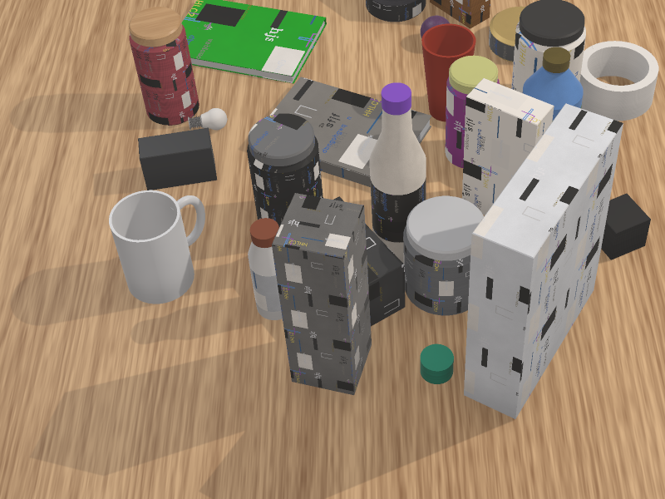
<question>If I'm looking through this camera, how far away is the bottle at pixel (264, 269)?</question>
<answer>1.183 meters</answer>
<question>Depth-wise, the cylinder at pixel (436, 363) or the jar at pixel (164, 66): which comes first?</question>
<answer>the cylinder</answer>
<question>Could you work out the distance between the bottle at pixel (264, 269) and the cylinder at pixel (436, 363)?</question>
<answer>0.203 meters</answer>
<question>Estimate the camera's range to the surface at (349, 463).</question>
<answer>1.123 meters</answer>
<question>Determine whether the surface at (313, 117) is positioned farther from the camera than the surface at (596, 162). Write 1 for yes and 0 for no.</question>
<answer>1</answer>
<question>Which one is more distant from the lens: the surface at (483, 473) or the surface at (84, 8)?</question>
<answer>the surface at (84, 8)</answer>
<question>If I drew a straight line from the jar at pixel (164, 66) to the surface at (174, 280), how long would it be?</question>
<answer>0.293 meters</answer>
